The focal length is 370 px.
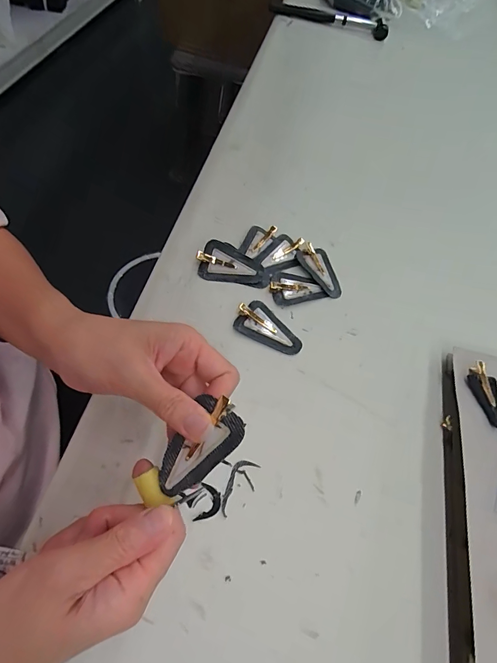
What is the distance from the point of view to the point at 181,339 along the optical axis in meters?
0.248

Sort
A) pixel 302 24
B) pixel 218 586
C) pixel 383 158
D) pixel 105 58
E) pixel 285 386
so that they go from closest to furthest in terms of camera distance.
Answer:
pixel 218 586 → pixel 285 386 → pixel 302 24 → pixel 383 158 → pixel 105 58

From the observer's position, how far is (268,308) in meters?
0.381

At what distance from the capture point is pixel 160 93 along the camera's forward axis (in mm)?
1736

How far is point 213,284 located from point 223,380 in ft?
0.535

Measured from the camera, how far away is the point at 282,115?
1.006 metres

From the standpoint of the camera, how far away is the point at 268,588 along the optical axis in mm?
261

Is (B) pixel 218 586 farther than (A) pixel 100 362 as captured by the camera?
Yes

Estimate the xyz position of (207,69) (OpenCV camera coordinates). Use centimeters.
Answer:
(-13.1, -84.0, 120.0)

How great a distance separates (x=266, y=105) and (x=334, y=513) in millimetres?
1028

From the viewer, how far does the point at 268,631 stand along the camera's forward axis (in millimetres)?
249

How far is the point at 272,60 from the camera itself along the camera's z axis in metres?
0.853

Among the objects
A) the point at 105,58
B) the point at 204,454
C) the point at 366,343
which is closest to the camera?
the point at 204,454

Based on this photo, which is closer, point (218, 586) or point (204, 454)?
point (204, 454)

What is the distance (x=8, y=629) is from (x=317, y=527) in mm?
200

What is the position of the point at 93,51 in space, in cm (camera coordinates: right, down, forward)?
(-70.1, -126.9, 169.8)

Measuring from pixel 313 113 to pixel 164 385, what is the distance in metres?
0.950

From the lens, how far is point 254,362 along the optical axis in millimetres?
349

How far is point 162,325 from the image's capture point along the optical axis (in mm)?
252

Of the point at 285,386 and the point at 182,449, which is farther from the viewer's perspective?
the point at 285,386

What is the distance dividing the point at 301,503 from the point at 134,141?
1.873 m

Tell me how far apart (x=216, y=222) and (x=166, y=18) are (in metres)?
1.111

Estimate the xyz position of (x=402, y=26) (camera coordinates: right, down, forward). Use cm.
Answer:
(33.0, -65.3, 80.3)
